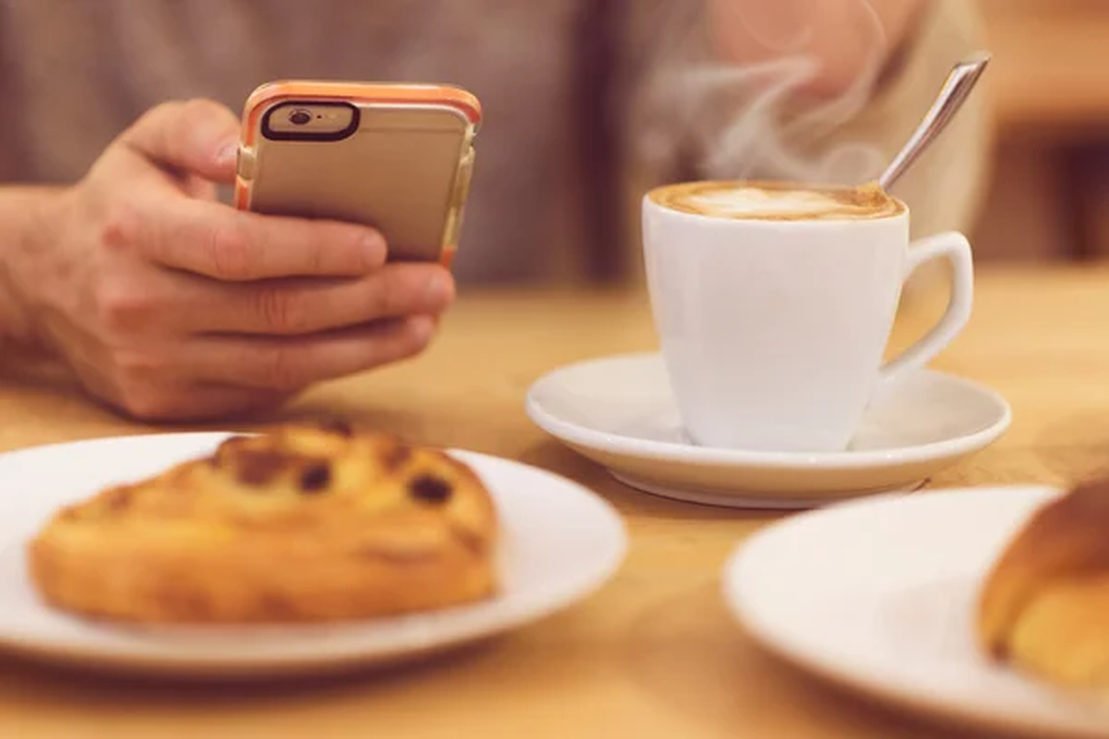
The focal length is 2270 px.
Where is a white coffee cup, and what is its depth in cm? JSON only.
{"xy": [788, 316], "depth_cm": 67.3}
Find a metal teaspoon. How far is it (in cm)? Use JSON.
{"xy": [938, 115], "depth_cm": 73.0}
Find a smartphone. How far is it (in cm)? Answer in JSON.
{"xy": [363, 159], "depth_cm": 71.6}
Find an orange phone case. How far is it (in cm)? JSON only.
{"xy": [350, 96], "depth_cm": 69.7}
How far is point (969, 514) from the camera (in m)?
0.587
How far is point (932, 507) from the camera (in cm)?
58.6
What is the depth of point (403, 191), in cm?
73.5
